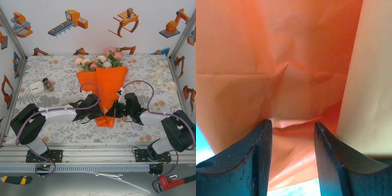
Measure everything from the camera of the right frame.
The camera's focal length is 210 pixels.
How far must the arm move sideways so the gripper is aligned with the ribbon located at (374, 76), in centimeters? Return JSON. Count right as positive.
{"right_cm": 4.9}
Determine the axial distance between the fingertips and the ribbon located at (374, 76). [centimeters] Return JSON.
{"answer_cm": 1.0}
